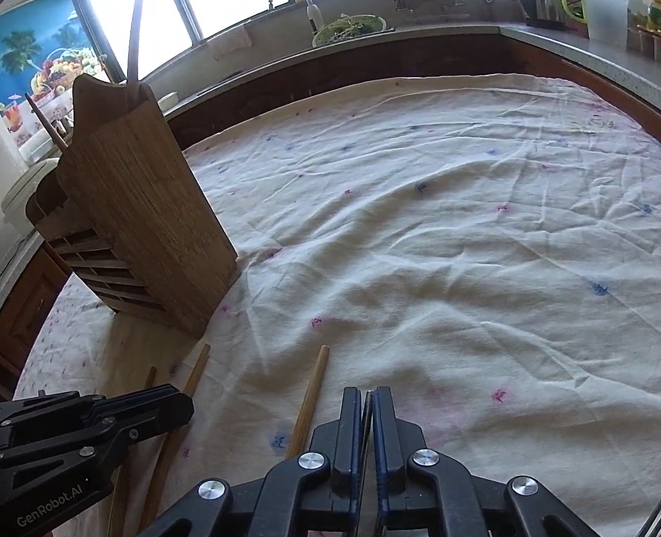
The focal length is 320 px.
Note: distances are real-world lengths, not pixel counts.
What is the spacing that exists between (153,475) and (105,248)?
125mm

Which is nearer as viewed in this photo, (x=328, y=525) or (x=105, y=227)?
(x=328, y=525)

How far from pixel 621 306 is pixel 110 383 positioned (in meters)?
0.33

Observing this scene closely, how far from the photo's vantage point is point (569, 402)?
0.09 metres

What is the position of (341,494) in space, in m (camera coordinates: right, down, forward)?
(0.002, 0.054, 0.065)

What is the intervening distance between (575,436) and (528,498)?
0.06m

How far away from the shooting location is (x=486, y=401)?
110 mm

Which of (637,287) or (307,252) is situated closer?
(637,287)

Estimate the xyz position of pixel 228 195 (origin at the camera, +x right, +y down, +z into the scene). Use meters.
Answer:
(-0.107, -0.078, 0.321)

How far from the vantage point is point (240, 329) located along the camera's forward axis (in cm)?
18.0

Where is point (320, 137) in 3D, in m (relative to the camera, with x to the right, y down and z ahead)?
(-0.013, -0.149, 0.349)

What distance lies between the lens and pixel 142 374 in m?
0.19

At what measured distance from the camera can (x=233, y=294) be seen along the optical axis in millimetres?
206

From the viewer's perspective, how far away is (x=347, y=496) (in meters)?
0.06

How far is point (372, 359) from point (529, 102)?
0.35 meters

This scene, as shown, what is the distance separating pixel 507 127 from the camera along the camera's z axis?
0.846ft

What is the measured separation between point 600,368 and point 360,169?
230 mm

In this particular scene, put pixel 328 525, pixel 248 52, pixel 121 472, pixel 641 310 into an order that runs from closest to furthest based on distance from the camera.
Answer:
pixel 328 525, pixel 641 310, pixel 121 472, pixel 248 52

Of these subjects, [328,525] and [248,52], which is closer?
[328,525]

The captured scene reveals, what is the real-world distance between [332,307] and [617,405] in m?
0.15

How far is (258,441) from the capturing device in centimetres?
13.0

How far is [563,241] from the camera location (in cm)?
14.9

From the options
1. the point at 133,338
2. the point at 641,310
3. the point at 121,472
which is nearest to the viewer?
the point at 641,310
